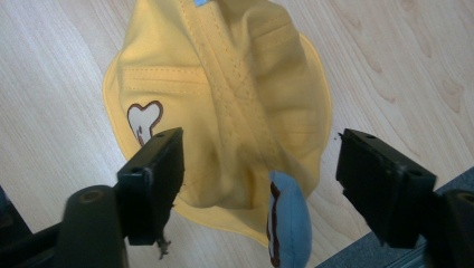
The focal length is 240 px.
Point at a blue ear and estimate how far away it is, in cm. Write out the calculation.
Position in the image: (287, 227)
Endpoints: (268, 219), (310, 219)
Size in pixels = 310 - 268 = 42 px
True size ≈ 1.5 cm
Distance = focal length * true size / size in pixels = 240 * 1.5 / 42 = 8.6 cm
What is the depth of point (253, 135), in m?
0.097
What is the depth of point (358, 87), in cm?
24.2
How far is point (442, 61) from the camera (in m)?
0.252
